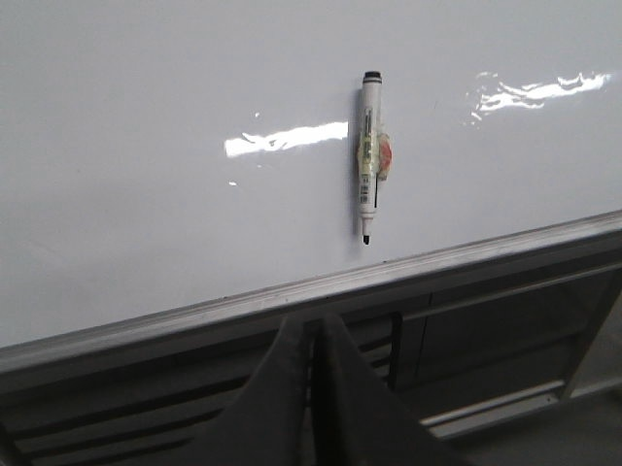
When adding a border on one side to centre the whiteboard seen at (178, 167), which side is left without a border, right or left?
right
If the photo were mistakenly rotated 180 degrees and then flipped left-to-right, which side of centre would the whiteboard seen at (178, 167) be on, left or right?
left
